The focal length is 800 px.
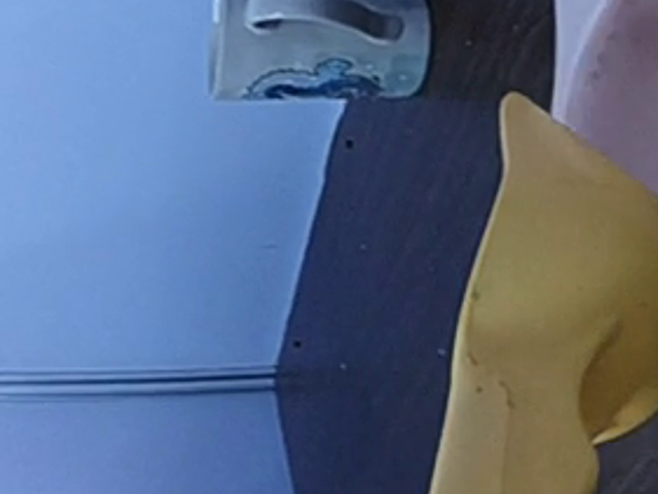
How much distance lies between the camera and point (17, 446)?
3.436 ft

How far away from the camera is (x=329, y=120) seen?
30.57 inches

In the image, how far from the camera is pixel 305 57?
1.586 feet

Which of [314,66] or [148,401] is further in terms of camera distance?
[148,401]

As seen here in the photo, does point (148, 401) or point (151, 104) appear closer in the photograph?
point (151, 104)

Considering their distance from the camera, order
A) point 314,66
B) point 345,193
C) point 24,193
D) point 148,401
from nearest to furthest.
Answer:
point 314,66 → point 345,193 → point 24,193 → point 148,401

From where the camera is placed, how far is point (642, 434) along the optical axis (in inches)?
11.74

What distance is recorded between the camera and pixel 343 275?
735mm

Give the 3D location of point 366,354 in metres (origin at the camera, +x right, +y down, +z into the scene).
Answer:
(0.030, 0.090, 0.667)

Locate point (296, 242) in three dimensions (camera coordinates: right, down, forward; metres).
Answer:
(-0.038, -0.005, 0.928)

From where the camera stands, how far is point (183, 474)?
1079 mm

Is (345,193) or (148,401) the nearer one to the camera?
(345,193)

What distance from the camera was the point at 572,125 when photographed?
253mm

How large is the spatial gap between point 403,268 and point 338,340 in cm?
21.2

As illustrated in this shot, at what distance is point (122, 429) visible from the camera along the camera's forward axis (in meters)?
1.102

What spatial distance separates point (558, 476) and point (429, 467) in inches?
17.80

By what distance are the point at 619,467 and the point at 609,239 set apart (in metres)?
0.213

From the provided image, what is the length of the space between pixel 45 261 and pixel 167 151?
0.237 metres

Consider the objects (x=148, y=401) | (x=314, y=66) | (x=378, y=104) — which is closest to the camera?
(x=314, y=66)

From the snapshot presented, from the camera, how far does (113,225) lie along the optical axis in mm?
864

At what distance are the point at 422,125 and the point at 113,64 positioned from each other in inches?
12.28

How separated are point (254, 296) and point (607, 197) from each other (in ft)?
2.886

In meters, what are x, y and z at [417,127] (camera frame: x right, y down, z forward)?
(0.060, -0.081, 0.533)
